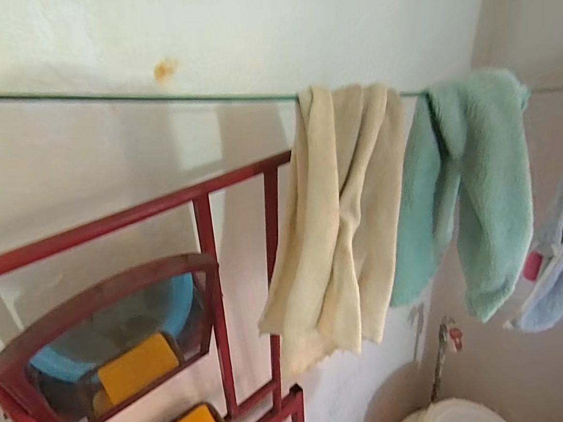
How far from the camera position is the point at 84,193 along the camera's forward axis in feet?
1.225

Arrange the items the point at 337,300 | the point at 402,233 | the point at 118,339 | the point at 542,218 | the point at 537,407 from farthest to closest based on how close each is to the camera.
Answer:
1. the point at 537,407
2. the point at 118,339
3. the point at 542,218
4. the point at 402,233
5. the point at 337,300

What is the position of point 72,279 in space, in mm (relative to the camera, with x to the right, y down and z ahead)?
(-227, 75, 394)

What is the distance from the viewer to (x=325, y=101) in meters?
0.259

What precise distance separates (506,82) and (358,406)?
103.9 cm

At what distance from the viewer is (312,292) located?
0.325 meters

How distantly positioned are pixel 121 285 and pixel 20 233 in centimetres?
14.8

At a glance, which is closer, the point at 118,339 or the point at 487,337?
the point at 118,339

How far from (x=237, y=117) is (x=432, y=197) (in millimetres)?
254

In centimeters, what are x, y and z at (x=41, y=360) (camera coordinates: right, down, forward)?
(-45.3, 28.2, 68.5)

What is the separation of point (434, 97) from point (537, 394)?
126.5cm

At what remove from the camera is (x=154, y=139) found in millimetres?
405

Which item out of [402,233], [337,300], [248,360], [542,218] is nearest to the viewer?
[337,300]

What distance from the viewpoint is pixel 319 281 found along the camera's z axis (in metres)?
0.323

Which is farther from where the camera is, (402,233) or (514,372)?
(514,372)

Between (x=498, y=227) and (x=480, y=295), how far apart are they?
0.094 metres

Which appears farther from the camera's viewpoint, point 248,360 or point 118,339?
point 118,339

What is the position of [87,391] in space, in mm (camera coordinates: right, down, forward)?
(-284, 264, 531)

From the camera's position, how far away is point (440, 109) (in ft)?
1.038

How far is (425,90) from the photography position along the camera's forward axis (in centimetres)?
31.5

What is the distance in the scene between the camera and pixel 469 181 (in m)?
0.338

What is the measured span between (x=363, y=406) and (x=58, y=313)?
106.9 cm

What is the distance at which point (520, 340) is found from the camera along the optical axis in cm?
112.3
